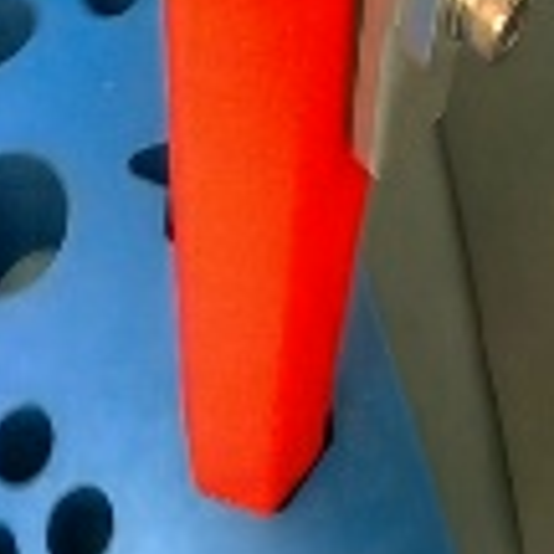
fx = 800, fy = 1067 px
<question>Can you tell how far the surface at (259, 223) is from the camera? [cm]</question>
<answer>roughly 15 centimeters</answer>
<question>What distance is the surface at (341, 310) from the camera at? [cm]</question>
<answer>roughly 18 centimeters</answer>
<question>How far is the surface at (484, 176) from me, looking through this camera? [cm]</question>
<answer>roughly 30 centimeters</answer>
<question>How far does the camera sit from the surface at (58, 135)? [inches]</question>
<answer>roughly 11 inches</answer>
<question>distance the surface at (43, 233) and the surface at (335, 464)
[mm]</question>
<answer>roughly 135 millimeters</answer>
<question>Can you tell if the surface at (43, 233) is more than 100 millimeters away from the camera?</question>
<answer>yes</answer>
